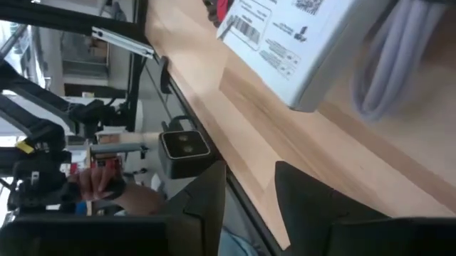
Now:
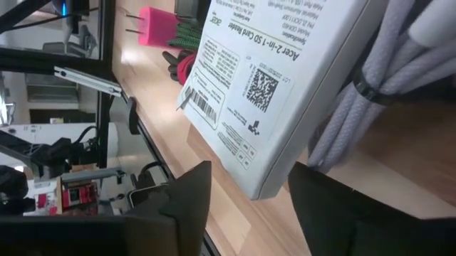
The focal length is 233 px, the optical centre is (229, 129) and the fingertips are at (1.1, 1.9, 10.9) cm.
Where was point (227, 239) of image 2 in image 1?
[257, 180]
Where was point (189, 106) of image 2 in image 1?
[231, 33]
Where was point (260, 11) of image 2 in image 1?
out of view
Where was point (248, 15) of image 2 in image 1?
out of view
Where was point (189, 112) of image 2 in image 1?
[230, 39]
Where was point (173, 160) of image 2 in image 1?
[204, 111]
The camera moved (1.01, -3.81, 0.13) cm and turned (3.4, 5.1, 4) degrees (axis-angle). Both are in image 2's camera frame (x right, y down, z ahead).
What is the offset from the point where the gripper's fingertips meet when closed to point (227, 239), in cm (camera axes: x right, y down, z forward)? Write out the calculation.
Match in image 1: (257, 180)
Lens distortion: small
Without the rotation = (257, 180) rotated by (-3.4, -5.1, -4) degrees = (240, 193)
Shift in y = 193 - 239 = -46 px
Pixels from centre = 193 - 129 = 64 px
Depth = (focal length * move down - pixels from centre * move ahead) / shift = (233 * (-3.81) - 64 * 0.13) / (-46) = (-887.73 - 8.32) / (-46) = -896.05 / (-46) = 19.5 cm
Right of the camera = (x - centre x) * depth / focal length = (227 - 229) * 19.5 / 233 = -0.2 cm
Down from the camera = (y - centre y) * depth / focal length = (239 - 129) * 19.5 / 233 = 9.2 cm
From the fingertips = (right, down, depth) - fingertips = (-0.2, 9.2, 19.5) - (1.1, 1.9, 10.9) = (-1.3, 7.3, 8.6) cm
Between the fingers? no
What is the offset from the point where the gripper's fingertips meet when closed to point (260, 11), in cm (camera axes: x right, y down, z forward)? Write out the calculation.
Match in image 1: out of view, so can't triangulate
Estimated depth ≈ 9.0 cm
Right of the camera = (x - centre x) * depth / focal length = (260 - 229) * 9.0 / 233 = 1.2 cm
Down from the camera = (y - centre y) * depth / focal length = (11 - 129) * 9.0 / 233 = -4.6 cm
From the fingertips = (right, down, depth) - fingertips = (1.2, -4.6, 9.0) - (1.1, 1.9, 10.9) = (0.1, -6.5, -1.9) cm
Between the fingers? no
